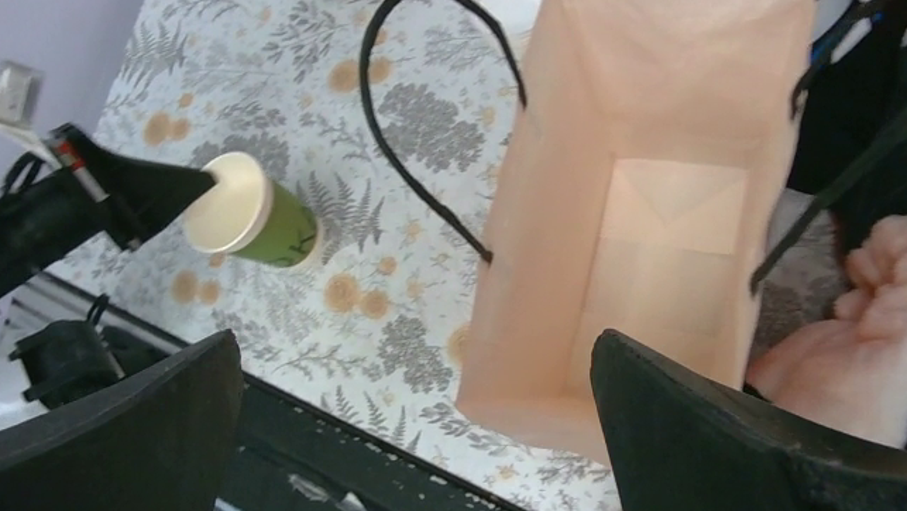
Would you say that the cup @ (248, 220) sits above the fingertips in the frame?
yes
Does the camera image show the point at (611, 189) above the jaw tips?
yes
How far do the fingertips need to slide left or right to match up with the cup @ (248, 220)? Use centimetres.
left 14.2
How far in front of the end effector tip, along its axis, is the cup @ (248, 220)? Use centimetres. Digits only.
27.2
